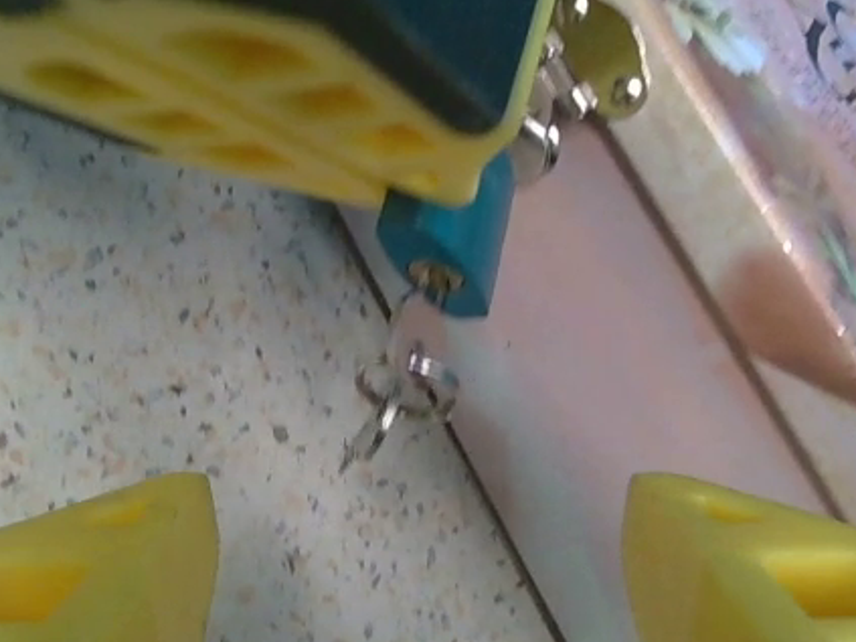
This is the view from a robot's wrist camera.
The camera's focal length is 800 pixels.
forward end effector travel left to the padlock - 2.6 cm
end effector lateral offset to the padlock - Right 0.4 cm
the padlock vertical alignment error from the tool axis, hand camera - Up 2.2 cm
